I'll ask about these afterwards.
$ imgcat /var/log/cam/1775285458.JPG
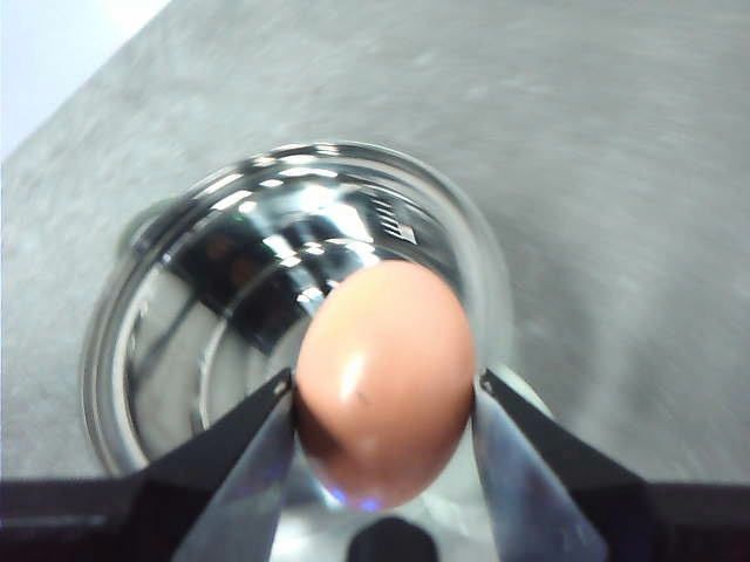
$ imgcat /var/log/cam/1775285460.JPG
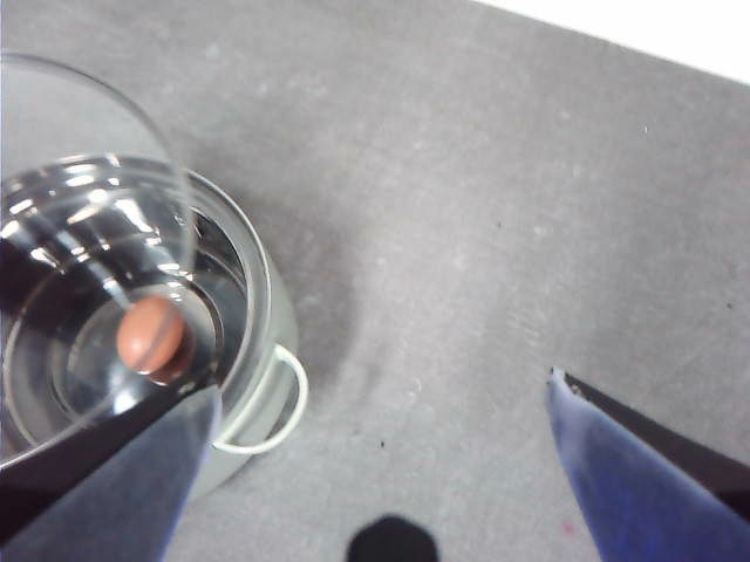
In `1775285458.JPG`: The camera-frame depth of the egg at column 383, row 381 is 11 cm.
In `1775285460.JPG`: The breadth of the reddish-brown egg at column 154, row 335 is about 4 cm.
